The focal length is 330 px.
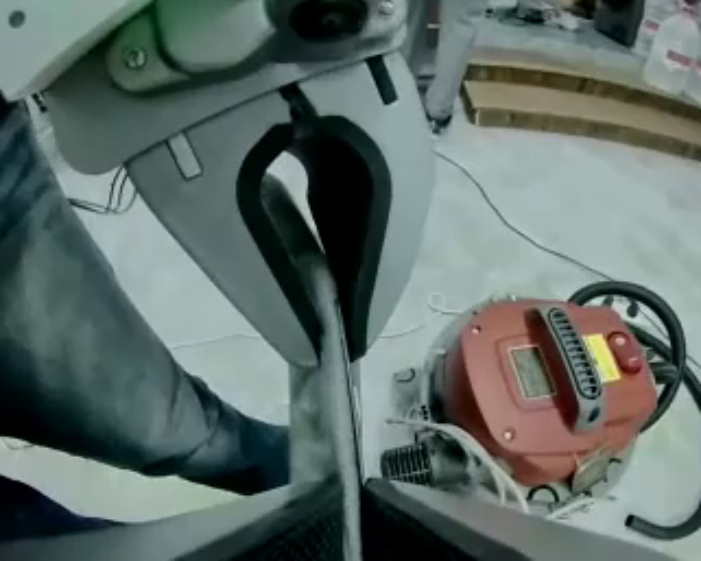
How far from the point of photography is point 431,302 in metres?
0.907

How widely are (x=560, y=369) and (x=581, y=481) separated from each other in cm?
13.8

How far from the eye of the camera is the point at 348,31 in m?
0.084

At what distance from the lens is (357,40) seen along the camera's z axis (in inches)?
3.41

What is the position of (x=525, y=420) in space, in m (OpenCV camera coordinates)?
(0.178, 0.139, 0.290)

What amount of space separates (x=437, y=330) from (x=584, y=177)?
3.281 ft

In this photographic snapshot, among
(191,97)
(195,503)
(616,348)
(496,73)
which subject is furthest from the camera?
(496,73)

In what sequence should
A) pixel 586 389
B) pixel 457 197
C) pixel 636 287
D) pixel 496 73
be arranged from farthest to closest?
pixel 496 73, pixel 457 197, pixel 636 287, pixel 586 389

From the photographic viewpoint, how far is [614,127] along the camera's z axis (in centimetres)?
131.7

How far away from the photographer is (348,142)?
0.351ft

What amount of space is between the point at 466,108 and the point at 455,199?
2.363ft

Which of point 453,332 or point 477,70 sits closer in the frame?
point 453,332

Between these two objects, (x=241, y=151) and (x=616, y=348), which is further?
(x=616, y=348)

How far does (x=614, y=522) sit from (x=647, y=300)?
1.677ft

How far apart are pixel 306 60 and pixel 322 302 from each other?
0.269ft

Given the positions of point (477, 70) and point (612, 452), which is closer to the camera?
point (612, 452)

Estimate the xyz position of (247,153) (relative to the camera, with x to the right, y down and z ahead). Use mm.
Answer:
(-30, -37, 93)

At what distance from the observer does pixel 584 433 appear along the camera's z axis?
273 mm

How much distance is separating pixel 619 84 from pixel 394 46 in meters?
2.232

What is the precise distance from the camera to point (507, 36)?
1.696 metres

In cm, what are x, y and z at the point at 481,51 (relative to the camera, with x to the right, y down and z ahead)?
(72.9, -132.5, 163.5)

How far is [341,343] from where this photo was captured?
0.125 m

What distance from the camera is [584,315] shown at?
35.9 centimetres
